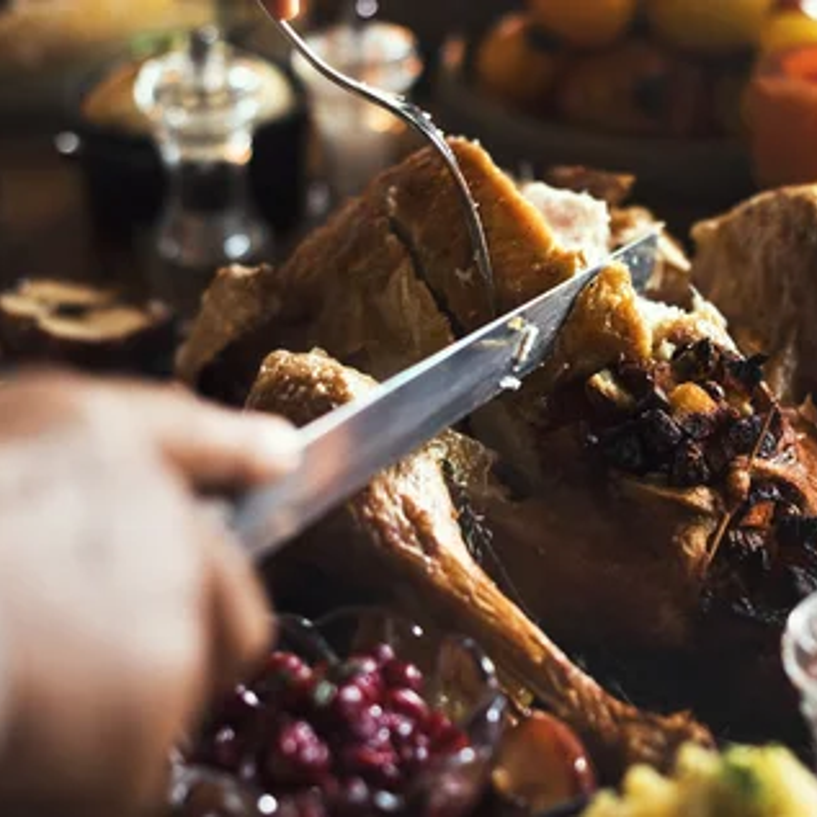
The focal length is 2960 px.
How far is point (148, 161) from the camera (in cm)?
154.6
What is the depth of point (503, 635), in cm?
108.8
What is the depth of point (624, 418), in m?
1.152
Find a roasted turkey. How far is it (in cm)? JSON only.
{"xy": [601, 431], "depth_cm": 115.1}
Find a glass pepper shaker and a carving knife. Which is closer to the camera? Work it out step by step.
Glass pepper shaker: pixel (207, 158), depth ≈ 150.8 cm
Carving knife: pixel (418, 408), depth ≈ 106.5 cm
Depths: 106.5 < 150.8
Answer: carving knife
